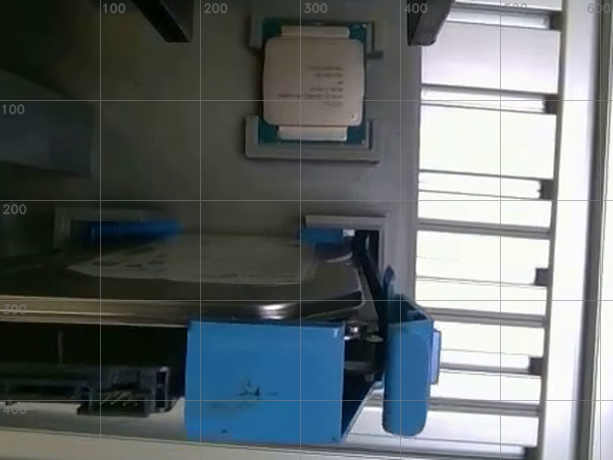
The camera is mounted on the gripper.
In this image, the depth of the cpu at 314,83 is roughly 23cm.
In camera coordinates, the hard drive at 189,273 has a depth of 14cm.
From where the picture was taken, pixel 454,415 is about 25cm away.
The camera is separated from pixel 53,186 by 25cm.
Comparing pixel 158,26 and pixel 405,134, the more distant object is pixel 405,134.
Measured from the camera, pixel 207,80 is 25cm away.
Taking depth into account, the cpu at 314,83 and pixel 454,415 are 16cm apart.
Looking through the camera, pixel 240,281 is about 13cm away.
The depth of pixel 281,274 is 14cm.
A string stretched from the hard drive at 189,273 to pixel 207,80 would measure 14cm.
